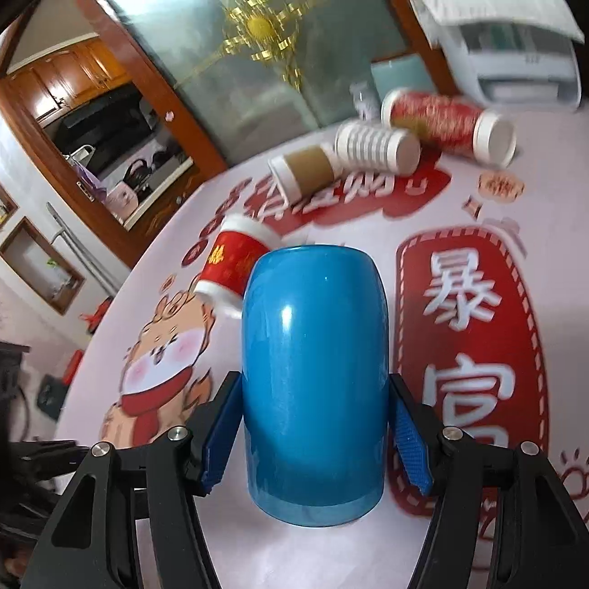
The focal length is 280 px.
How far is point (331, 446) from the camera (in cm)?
8.3
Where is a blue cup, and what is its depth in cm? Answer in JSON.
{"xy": [315, 305], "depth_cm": 8.8}
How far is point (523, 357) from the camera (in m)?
0.13
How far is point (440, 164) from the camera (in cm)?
27.8
